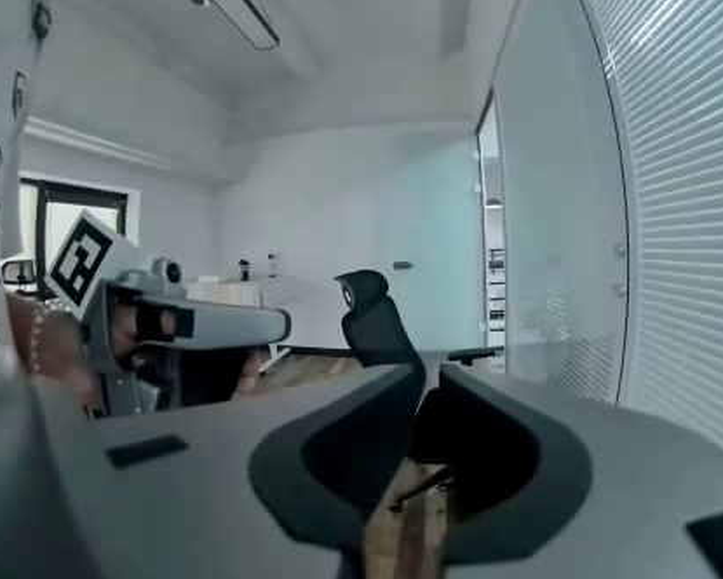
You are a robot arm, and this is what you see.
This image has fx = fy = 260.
Tell me the distance between pixel (x=666, y=349) and pixel (x=415, y=217). [meters] Round it.
2.4
Let me know the depth of pixel (x=270, y=189). [meters] Round it.
3.0
Pixel (x=521, y=131) and pixel (x=415, y=217): which of them is farther from the lens?
pixel (x=415, y=217)
Let me know the depth of pixel (x=342, y=358). [meters] Round it.
3.1
Give me the depth of pixel (x=446, y=295). [meters] Round it.
2.6
Pixel (x=666, y=349) — depth? [meters] Round it.
0.3
how far away is pixel (x=310, y=140) from the camera in this shot
[meters] Round it.
2.8
